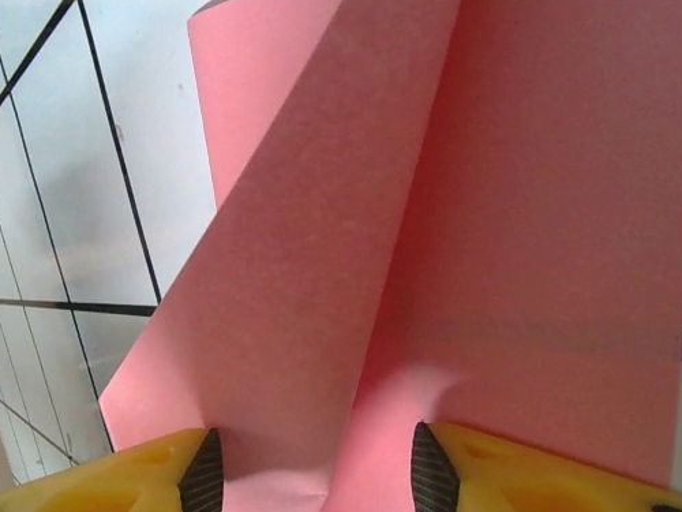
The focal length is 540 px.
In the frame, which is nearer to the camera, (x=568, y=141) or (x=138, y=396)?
(x=568, y=141)

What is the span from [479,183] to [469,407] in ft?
0.12

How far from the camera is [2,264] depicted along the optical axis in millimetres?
328

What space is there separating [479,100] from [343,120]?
19mm

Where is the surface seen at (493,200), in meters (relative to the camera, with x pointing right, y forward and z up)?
(0.021, 0.076, 0.008)

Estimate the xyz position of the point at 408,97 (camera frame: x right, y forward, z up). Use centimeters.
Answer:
(0.9, 7.4, 2.2)

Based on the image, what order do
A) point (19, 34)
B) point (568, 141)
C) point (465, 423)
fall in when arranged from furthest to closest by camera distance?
1. point (19, 34)
2. point (465, 423)
3. point (568, 141)

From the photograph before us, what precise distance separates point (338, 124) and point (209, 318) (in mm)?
39

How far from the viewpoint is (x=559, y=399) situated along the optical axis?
7.7cm

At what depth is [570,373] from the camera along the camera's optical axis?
75 mm

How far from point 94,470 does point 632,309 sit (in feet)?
0.24

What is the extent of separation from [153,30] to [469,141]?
9.1cm

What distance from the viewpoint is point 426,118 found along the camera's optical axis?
75 mm

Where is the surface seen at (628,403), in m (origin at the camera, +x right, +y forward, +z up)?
(0.036, 0.070, -0.019)

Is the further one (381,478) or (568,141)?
(381,478)

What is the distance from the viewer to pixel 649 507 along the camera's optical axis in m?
0.07

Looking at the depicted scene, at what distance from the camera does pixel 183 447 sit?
0.260 ft

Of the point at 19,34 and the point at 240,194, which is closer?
the point at 240,194

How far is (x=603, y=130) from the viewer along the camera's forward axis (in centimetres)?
6.4

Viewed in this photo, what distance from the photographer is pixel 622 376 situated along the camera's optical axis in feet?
0.23

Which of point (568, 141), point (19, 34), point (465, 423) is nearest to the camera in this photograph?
point (568, 141)

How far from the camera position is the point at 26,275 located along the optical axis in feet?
0.94

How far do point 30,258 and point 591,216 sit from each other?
0.28 meters
